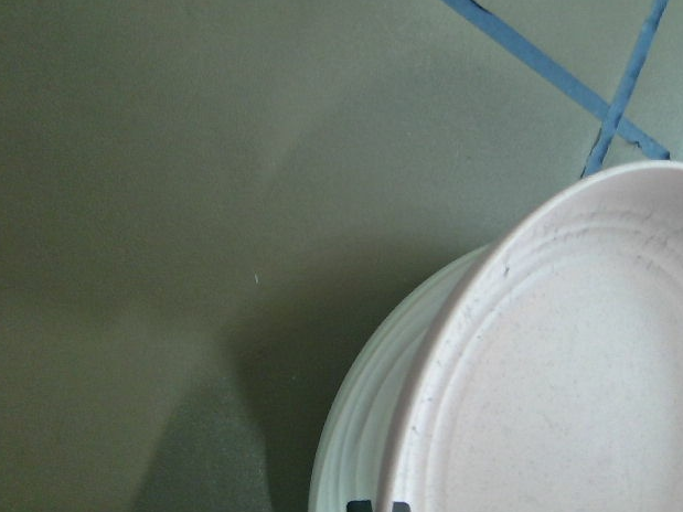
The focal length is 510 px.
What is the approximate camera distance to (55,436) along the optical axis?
0.180 m

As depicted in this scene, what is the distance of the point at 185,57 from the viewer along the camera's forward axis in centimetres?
18.2

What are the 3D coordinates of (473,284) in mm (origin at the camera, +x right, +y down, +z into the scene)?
(45, 10, 176)

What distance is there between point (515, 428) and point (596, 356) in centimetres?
4.8

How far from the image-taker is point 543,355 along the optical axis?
0.652 feet

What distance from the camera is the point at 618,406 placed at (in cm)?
21.2

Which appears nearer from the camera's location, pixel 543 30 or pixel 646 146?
pixel 543 30

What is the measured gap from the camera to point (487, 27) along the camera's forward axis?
22.7 cm

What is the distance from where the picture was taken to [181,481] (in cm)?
19.8

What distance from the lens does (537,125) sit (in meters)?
0.242

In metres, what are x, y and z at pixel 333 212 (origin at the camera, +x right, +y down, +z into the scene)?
(-0.003, -0.018, 0.209)

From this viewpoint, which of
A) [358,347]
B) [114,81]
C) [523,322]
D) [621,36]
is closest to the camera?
[114,81]

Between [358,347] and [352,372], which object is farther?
[358,347]

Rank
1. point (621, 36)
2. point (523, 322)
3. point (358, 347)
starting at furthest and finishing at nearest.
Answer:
1. point (621, 36)
2. point (358, 347)
3. point (523, 322)

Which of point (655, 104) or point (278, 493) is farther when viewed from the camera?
point (655, 104)

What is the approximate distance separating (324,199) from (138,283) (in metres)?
0.077

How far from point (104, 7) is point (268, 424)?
0.164 metres

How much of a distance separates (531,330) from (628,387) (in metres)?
0.058

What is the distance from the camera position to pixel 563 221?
18.7cm

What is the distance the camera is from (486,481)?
0.188m

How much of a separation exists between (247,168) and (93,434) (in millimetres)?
112

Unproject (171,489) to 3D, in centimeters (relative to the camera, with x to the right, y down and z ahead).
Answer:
(-6.5, 9.0, 19.7)

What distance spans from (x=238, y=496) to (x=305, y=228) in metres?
0.111
